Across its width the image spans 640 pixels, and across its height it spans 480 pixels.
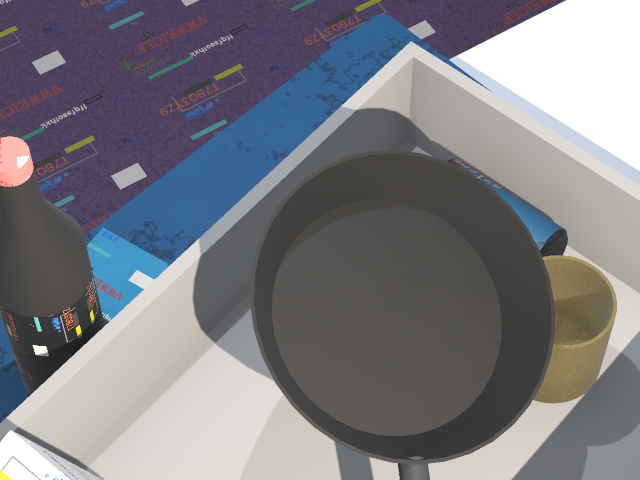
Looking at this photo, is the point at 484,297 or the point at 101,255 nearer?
the point at 484,297

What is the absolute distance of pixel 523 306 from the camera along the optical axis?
123.4 centimetres

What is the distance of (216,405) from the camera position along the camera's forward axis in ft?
4.284

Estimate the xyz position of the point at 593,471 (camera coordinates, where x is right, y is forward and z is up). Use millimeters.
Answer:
(218, 1271, -185)

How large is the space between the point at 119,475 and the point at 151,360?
3.73 inches

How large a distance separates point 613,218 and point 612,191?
0.108ft

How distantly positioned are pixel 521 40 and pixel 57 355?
1.863 ft

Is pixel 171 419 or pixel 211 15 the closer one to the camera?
pixel 171 419

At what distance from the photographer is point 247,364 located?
1.327 m

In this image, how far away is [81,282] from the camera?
1181mm

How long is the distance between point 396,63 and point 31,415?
434 millimetres

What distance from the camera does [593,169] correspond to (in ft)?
4.238

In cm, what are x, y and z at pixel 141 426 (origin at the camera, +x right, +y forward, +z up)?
(-14.5, 129.6, -15.2)

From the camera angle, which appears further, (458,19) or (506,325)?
(458,19)

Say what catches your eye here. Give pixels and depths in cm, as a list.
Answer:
- bottle [41,273]: 114.5 cm

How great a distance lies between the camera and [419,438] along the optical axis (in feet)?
3.916

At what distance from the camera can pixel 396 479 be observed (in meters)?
1.268

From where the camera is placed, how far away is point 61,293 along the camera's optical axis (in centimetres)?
116.7
